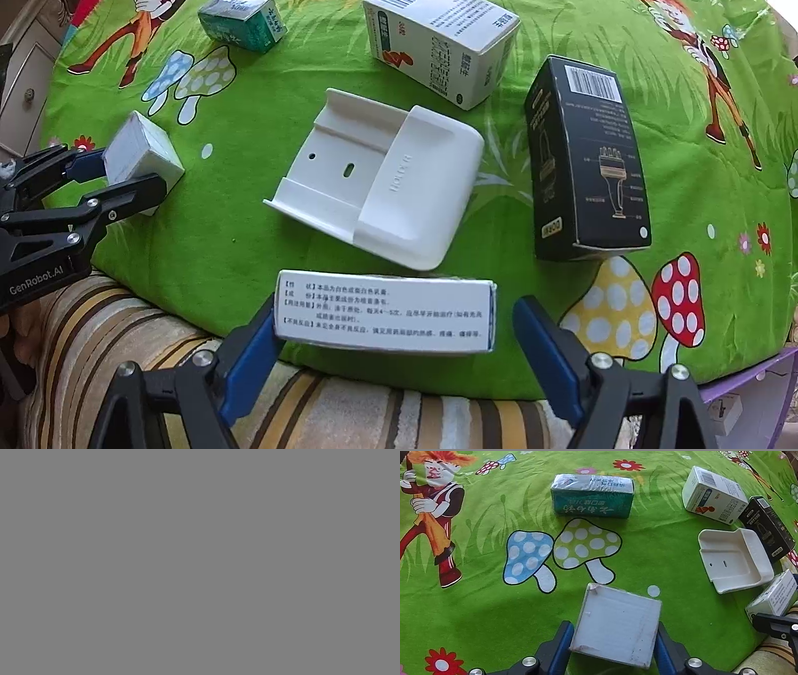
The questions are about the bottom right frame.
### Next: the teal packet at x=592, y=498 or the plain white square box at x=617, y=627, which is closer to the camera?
The plain white square box

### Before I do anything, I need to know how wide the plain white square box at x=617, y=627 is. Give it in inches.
2 in

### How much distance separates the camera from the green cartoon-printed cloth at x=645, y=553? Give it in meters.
0.16 m

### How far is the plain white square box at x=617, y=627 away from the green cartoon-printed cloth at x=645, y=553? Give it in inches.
3 in

